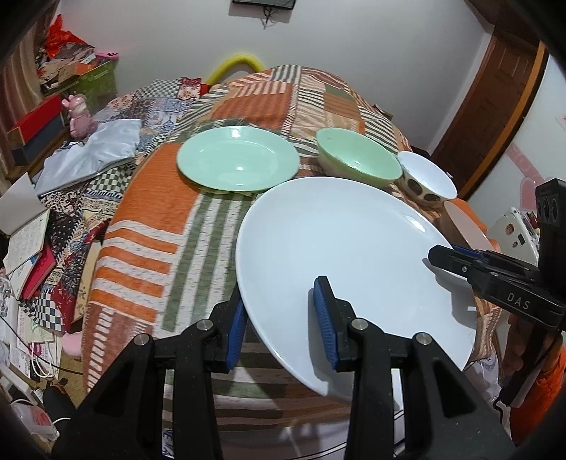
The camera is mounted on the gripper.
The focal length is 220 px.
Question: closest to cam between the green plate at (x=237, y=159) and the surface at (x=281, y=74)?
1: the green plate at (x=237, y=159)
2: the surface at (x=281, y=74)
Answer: 1

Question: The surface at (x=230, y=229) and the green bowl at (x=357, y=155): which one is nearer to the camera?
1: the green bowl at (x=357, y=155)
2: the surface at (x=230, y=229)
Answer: 2

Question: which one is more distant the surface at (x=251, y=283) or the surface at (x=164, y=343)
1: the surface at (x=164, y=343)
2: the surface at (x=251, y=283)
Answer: 2

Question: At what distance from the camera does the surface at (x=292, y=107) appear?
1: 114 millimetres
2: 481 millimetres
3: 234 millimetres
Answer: 2

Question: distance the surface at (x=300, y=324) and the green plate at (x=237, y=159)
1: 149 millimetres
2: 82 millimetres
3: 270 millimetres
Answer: 3

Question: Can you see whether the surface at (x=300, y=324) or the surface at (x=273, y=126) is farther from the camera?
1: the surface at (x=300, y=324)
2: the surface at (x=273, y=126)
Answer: 2

